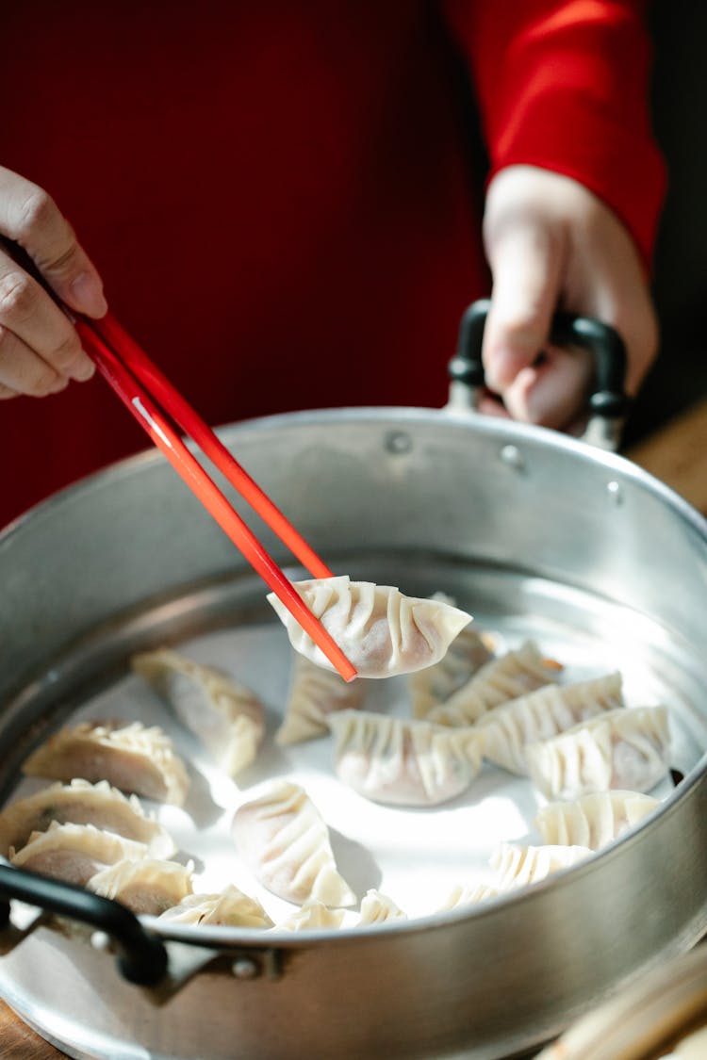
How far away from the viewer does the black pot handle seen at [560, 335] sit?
85.0 centimeters
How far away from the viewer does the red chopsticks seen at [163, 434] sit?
71.8 centimeters
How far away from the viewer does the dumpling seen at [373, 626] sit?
69.9 centimeters
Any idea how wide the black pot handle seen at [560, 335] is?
7.8 centimeters
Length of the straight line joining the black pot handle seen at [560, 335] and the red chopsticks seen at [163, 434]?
22.7 centimeters
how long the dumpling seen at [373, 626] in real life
7.7 centimeters
